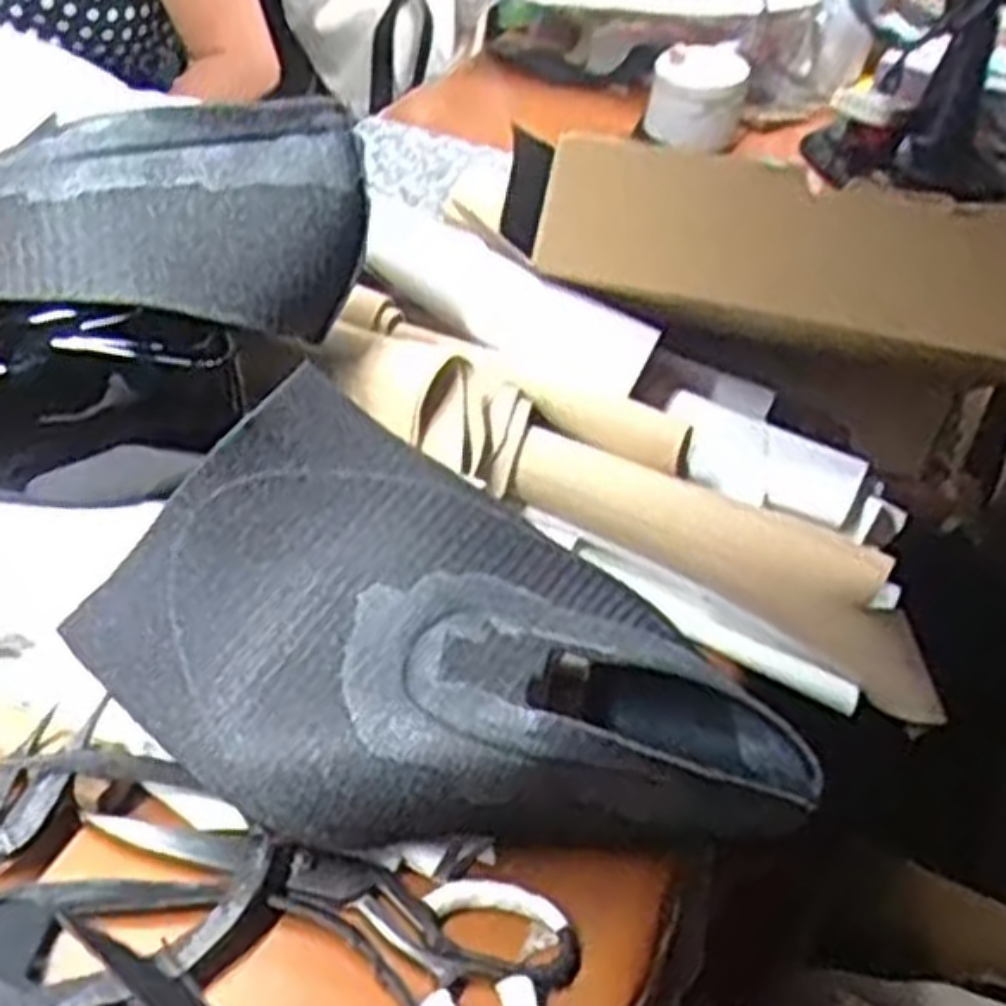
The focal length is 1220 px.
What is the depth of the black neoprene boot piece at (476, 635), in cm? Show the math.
Opposite edges: (225, 438), (789, 833)
True size: about 27.3 cm
Apparent size = sqrt((789 - 225)^2 + (833 - 438)^2) = 689 px
Distance from the camera = focal length * true size / apparent size = 1220 * 27.3 / 689 = 48.3 cm
